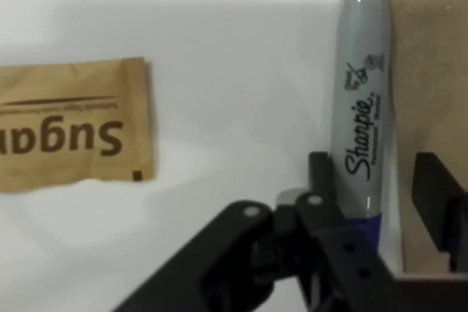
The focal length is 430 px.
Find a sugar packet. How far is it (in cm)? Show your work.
Location: (65, 126)
Edges: (58, 64), (68, 184)
Apparent size = √((68 - 58)² + (184 - 64)²) = 120 px
True size ≈ 4.6 cm
Distance = focal length · true size / apparent size = 430 · 4.6 / 120 = 16.5 cm
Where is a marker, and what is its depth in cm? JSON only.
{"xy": [362, 91], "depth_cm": 15.7}
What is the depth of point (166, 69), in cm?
16.1
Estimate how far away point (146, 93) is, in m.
0.161
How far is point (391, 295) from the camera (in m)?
0.079
